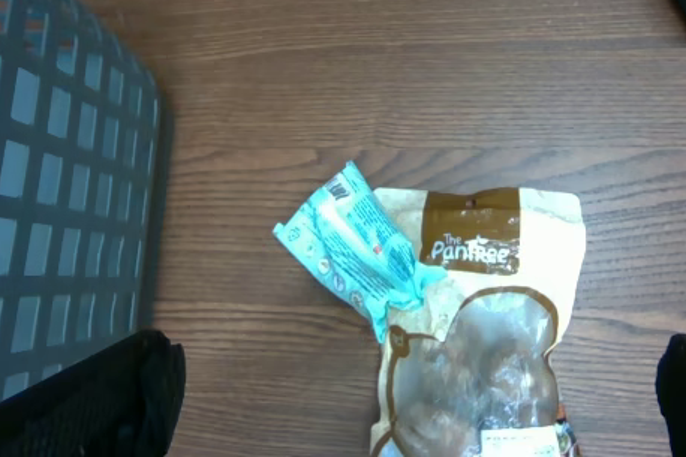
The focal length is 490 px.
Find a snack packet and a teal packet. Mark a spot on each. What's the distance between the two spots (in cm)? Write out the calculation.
Snack packet: at (468, 379), depth ≈ 31.6 cm
Teal packet: at (340, 237), depth ≈ 33.4 cm
Offset across the image ≈ 12.5 cm
Depth offset = 33.4 − 31.6 = 1.8 cm
Distance = √(offset across the image² + depth offset²) = √(12.5² + 1.8²) = 12.6 cm
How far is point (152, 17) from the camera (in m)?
0.427
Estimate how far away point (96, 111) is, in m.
0.286
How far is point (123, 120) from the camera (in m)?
0.315
